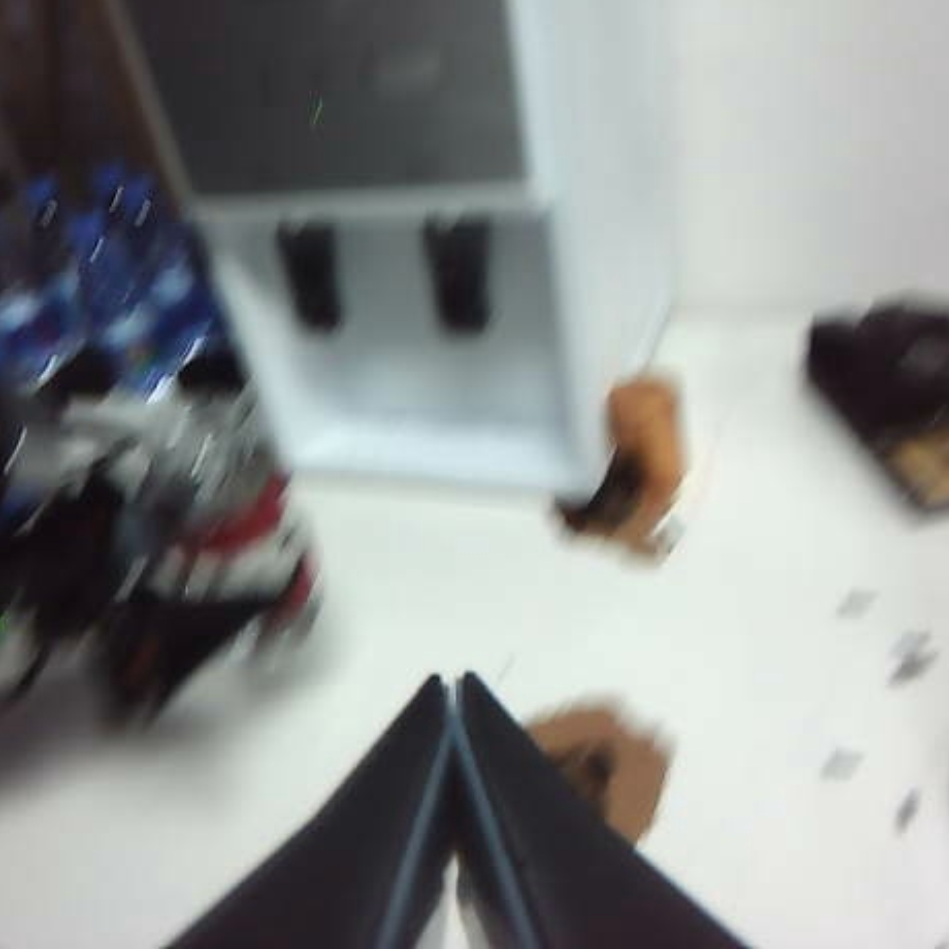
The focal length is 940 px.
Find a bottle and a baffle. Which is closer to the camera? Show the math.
Bottle: at (225, 527), depth ≈ 44.6 cm
Baffle: at (312, 273), depth ≈ 59.8 cm
Compare the depths: 44.6 < 59.8
Closer to the camera: bottle
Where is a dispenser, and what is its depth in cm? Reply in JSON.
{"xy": [384, 85], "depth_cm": 49.0}
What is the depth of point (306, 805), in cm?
49.0
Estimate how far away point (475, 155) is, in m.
0.495
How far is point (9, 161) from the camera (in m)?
2.196
